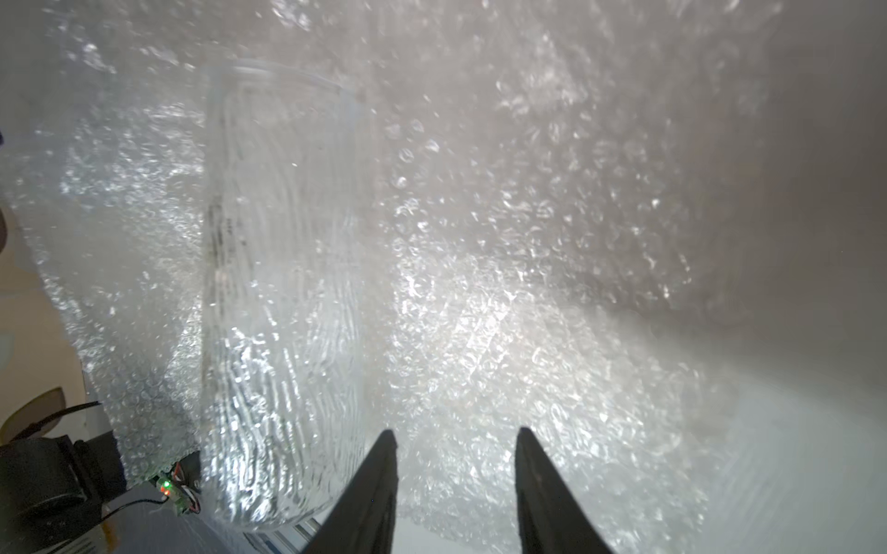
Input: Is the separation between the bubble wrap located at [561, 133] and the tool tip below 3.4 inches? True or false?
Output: False.
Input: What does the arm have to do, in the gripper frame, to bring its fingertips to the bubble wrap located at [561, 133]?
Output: Right 1.8 inches, up 3.1 inches, forward 3.0 inches.
